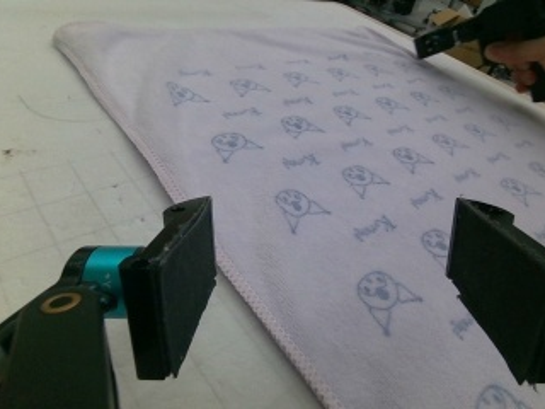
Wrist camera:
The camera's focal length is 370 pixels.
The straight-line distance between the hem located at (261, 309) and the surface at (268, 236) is 39 mm.
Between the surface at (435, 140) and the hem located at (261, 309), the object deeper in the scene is the surface at (435, 140).
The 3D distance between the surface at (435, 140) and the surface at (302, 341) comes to 213 mm.
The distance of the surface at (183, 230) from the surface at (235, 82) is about 226 mm.
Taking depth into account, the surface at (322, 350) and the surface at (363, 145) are 158 mm apart.
